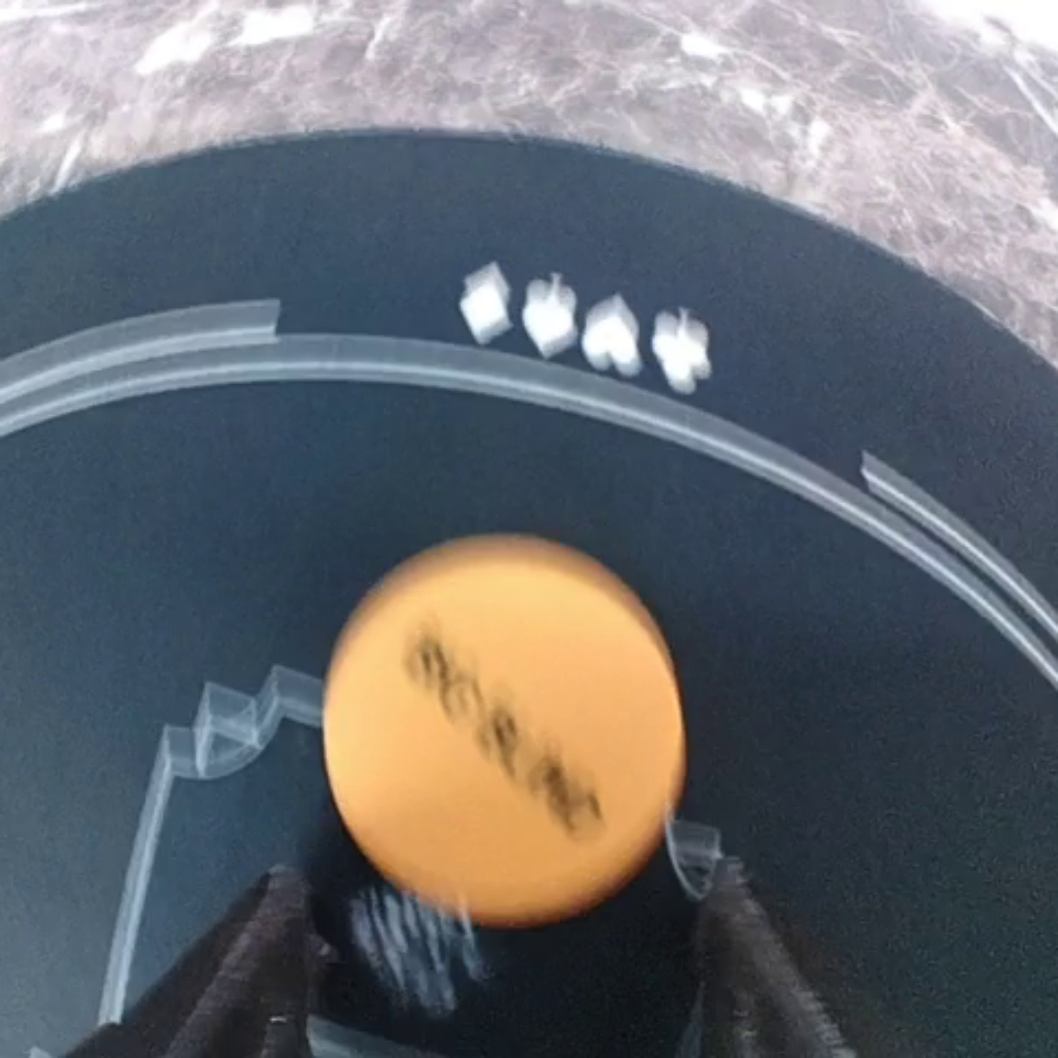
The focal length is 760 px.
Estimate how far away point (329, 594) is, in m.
0.11
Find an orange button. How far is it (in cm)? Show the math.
Location: (508, 743)
Opposite edges: (486, 539), (521, 924)
Span in the image = √((521 − 486)² + (924 − 539)²) = 387 px
Actual span ≈ 5.6 cm
Depth = focal length × actual span / span in the image = 760 × 5.6 / 387 = 11.0 cm
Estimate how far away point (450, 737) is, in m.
0.10
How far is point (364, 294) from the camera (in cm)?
12.2
